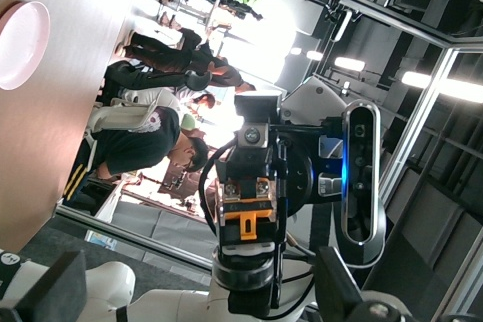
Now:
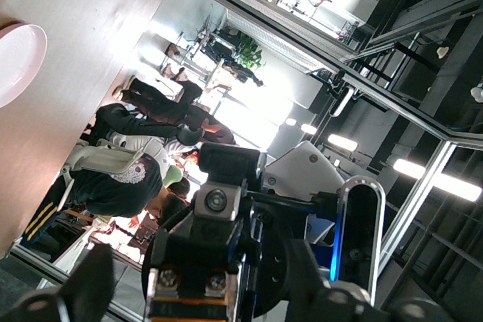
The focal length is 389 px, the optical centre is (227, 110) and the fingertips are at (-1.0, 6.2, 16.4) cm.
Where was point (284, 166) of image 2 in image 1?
[296, 100]
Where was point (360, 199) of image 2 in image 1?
[359, 119]
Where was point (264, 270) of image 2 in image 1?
[290, 182]
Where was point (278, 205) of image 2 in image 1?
[295, 132]
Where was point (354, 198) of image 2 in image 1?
[354, 118]
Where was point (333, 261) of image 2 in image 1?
[343, 169]
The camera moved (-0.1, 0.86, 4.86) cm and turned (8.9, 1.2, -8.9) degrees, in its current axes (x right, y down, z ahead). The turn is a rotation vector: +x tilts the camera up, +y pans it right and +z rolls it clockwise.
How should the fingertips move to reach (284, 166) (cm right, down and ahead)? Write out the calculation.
Match in image 1: (296, 100)
Lens distortion: small
Corrected for the turn = (296, 100) rotated by (-8.9, -1.2, 8.9) degrees = (284, 171)
Shift in y = 171 - 166 = 5 px, too small to triangulate
Estimated depth ≈ 29.6 cm
Right of the camera = (x - centre x) × depth / focal length = (284 - 227) × 29.6 / 389 = 4.3 cm
Down from the camera = (y - centre y) × depth / focal length = (166 - 110) × 29.6 / 389 = 4.3 cm
Offset = (right, down, depth) - fingertips = (4.3, 4.3, 29.6) - (-1.0, 6.2, 16.4) = (5.3, -1.9, 13.2) cm
If I closed now, would that point be between the fingertips? no
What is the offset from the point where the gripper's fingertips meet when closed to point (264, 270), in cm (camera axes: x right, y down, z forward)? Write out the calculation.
Match in image 1: (290, 182)
Lens distortion: too large to triangulate
Estimated depth ≈ 24.2 cm
Right of the camera = (x - centre x) × depth / focal length = (264 - 227) × 24.2 / 389 = 2.3 cm
Down from the camera = (y - centre y) × depth / focal length = (270 - 110) × 24.2 / 389 = 10.0 cm
Offset = (right, down, depth) - fingertips = (2.3, 10.0, 24.2) - (-1.0, 6.2, 16.4) = (3.3, 3.8, 7.8) cm
If I closed now, would that point be between the fingertips? no
